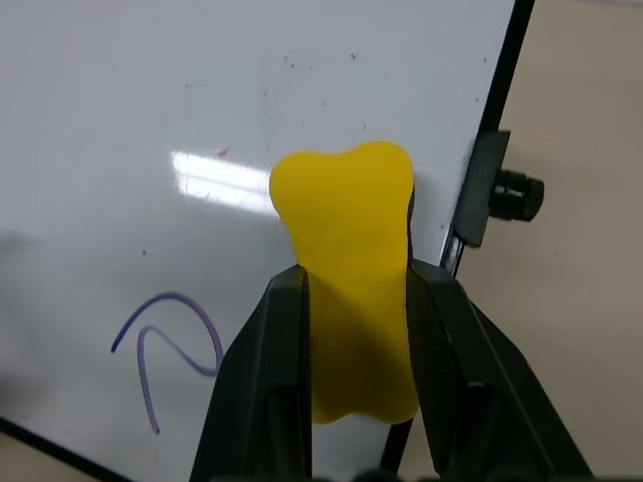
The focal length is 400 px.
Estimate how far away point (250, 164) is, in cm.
12.4
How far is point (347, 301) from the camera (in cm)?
9.5
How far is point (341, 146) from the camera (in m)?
0.119
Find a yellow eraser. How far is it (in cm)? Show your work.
Pixel: (347, 231)
Opposite edges: (341, 152), (346, 414)
Span in pixels = sqrt((346 - 341)**2 + (414 - 152)**2) = 262 px
Real span ~ 6.4 cm
Distance from the camera = focal length * real span / span in pixels = 400 * 6.4 / 262 = 9.8 cm
